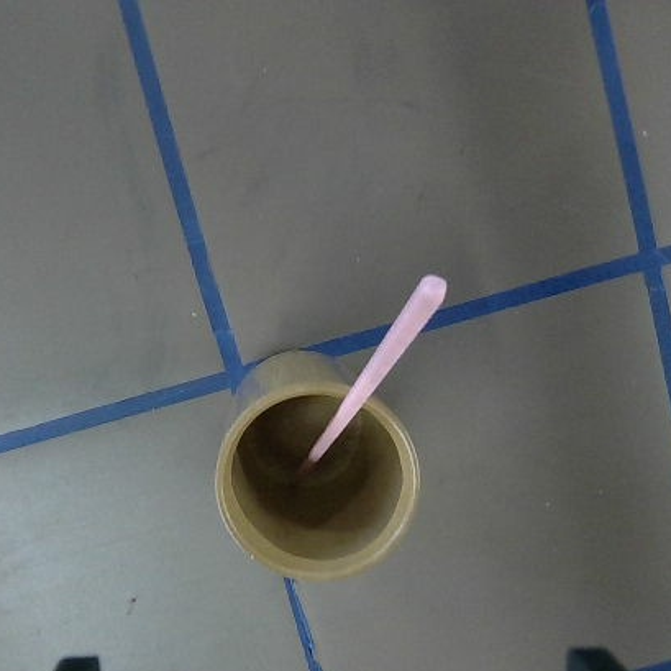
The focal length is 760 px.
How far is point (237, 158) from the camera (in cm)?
41.0
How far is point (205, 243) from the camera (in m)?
0.42
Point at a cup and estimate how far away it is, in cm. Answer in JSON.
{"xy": [328, 520], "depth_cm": 36.7}
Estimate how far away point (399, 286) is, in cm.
42.0
